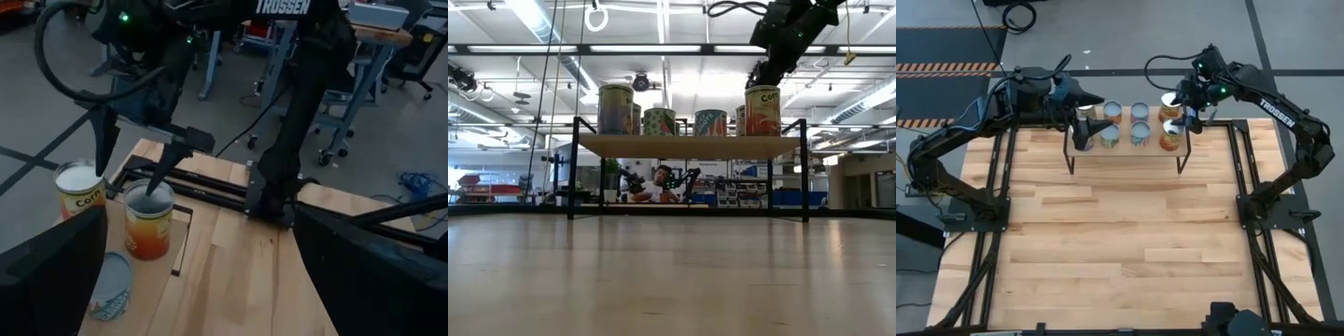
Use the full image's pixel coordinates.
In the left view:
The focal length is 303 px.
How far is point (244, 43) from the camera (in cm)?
445.0
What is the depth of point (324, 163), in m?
2.45
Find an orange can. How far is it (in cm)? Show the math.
Position in the image: (148, 219)
Edges: (125, 219), (171, 219)
Span in the image = 171 - 125 = 46 px
Real span: about 5.9 cm
Depth = focal length * real span / span in the image = 303 * 5.9 / 46 = 38.9 cm
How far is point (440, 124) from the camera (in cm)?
324.6
